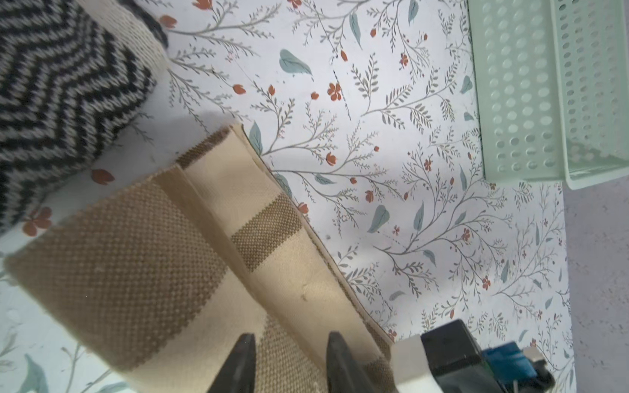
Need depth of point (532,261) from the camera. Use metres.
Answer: roughly 0.391 metres
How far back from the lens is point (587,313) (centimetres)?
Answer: roughly 47.7 centimetres
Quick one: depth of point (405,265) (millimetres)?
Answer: roughly 266 millimetres
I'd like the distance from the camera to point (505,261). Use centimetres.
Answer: roughly 35.7 centimetres
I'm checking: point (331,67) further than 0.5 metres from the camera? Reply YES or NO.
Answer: NO
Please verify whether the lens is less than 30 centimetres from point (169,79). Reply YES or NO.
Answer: YES
